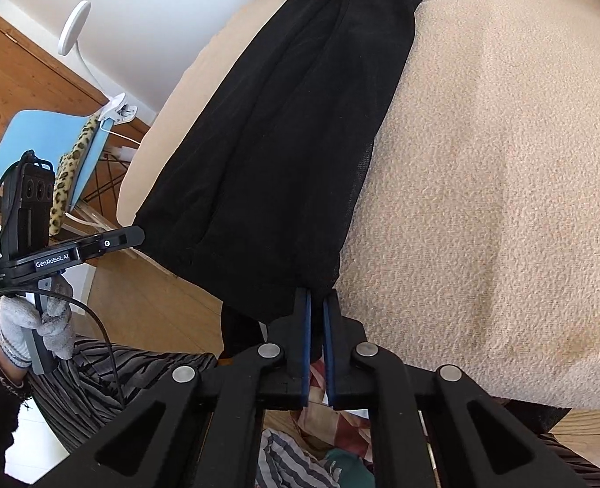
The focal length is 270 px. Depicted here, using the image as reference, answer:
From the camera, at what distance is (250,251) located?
0.520 ft

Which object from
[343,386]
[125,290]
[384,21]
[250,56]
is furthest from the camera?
[125,290]

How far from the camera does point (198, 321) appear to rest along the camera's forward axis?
852mm

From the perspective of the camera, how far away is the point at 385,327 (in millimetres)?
104

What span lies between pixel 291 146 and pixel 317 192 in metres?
0.041

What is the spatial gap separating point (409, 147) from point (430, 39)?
0.340ft

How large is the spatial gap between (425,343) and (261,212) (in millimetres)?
113

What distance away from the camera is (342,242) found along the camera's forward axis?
0.417 feet

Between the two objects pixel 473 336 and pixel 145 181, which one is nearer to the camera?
pixel 473 336

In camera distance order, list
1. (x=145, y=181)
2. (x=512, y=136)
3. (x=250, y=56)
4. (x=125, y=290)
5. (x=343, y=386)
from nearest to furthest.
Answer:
1. (x=343, y=386)
2. (x=512, y=136)
3. (x=250, y=56)
4. (x=145, y=181)
5. (x=125, y=290)

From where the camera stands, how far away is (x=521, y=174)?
0.087 meters

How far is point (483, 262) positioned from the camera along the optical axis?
89 millimetres

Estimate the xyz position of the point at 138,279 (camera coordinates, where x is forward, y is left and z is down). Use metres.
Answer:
(1.134, 0.771, 0.180)

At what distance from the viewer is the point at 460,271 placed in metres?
0.094

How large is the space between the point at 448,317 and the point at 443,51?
163 millimetres

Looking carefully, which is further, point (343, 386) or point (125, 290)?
point (125, 290)

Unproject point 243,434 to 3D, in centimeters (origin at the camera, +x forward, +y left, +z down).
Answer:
(4.8, 1.2, 4.2)

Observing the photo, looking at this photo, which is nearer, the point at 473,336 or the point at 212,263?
the point at 473,336

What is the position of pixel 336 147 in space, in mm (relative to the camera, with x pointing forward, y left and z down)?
(144, -20, -54)

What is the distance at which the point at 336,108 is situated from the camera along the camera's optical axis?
151mm

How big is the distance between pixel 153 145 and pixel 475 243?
1.354 ft

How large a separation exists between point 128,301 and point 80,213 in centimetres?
67.5

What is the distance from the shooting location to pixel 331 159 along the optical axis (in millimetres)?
143
